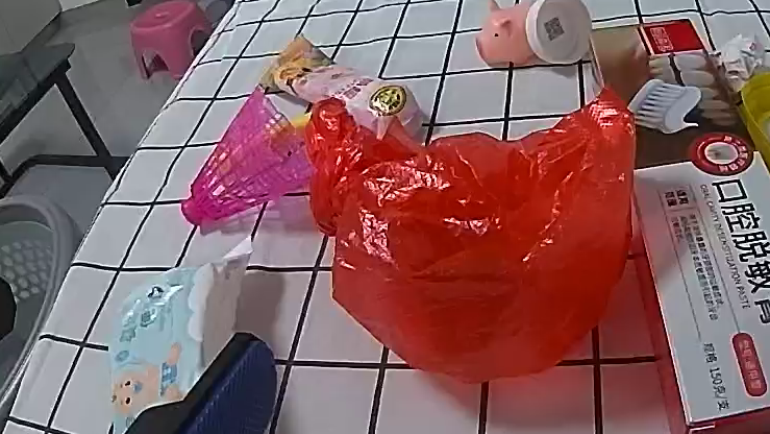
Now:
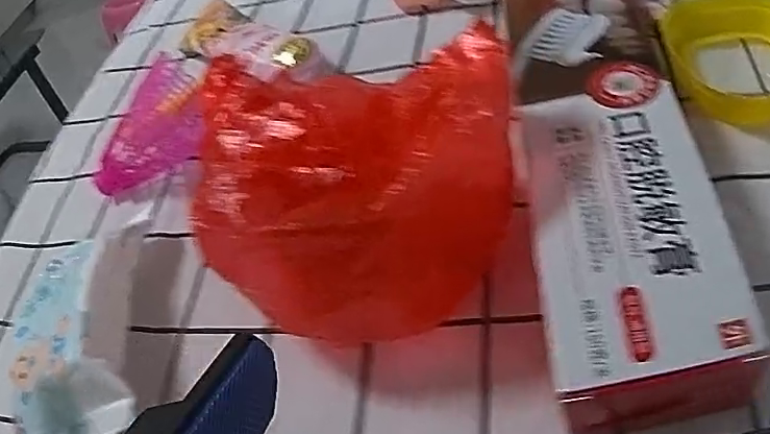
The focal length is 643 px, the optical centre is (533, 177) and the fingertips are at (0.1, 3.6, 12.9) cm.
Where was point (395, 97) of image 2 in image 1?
[528, 157]
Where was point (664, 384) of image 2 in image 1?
[768, 416]
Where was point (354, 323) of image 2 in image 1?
[490, 363]
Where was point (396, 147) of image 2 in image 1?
[535, 203]
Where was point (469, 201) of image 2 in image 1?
[604, 255]
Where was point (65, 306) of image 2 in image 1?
[173, 333]
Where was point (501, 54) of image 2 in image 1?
[626, 123]
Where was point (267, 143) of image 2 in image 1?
[414, 193]
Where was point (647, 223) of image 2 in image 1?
[753, 278]
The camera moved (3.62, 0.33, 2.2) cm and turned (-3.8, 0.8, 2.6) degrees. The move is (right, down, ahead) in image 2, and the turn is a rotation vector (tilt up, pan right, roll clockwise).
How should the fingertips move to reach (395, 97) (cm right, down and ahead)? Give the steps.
Same point in image 1: (528, 157)
Lens distortion: small
Without the rotation = (528, 157) rotated by (3.8, -0.8, -2.6) degrees = (517, 115)
Shift in x = 517 - 395 = 122 px
Pixels from centre = 517 - 533 = -16 px
Depth = (focal length * move right - pixels from centre * move ahead) / shift = (643 * 3.62 - (-16) * 2.2) / 122 = (2327.66 - (-35.2)) / 122 = 2362.86 / 122 = 19.4 cm
Right of the camera ≈ -4.3 cm
Down from the camera ≈ -2.5 cm
Offset = (right, down, depth) - fingertips = (-4.3, -2.5, 19.4) - (0.1, 3.6, 12.9) = (-4.4, -6.1, 6.5) cm
Would the fingertips close on that exact spot? no
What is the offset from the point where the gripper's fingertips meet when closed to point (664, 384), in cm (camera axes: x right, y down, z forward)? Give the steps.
Same point in image 1: (768, 416)
Lens distortion: too large to triangulate
Depth ≈ 14.6 cm
Right of the camera ≈ 3.1 cm
Down from the camera ≈ 4.9 cm
Offset = (right, down, depth) - fingertips = (3.1, 4.9, 14.6) - (0.1, 3.6, 12.9) = (3.0, 1.3, 1.7) cm
Would the fingertips close on that exact spot? maybe
